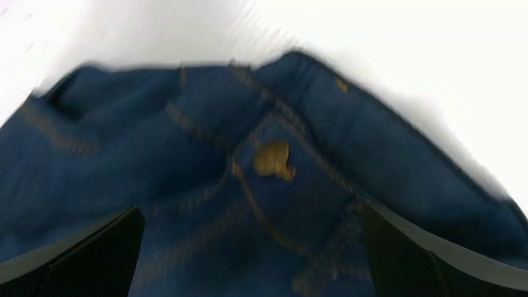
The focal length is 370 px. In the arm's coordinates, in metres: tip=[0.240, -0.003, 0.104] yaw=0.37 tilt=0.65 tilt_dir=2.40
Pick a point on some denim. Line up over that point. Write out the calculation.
Denim: at (252, 292)
Spot straight below the gripper: (297, 158)
Error right in the picture ≈ -0.031 m
Error up in the picture ≈ -0.099 m
Picture right, in the arm's axes = (cos(yaw), sin(yaw)) = (cos(0.37), sin(0.37)) = (0.932, 0.362)
Picture up, in the arm's axes = (-sin(yaw), cos(yaw)) = (-0.362, 0.932)
Move = error right × picture right + error up × picture up = -0.031 × (0.932, 0.362) + (-0.099) × (-0.362, 0.932) = (0.007, -0.103) m
New position = tip + move = (0.240, -0.003) + (0.007, -0.103) = (0.247, -0.106) m
Distance to move = √(0.007² + (-0.103)²) = 0.103 m
Already lined up (within 0.02 m)? 0.103 ≥ 0.02, so no
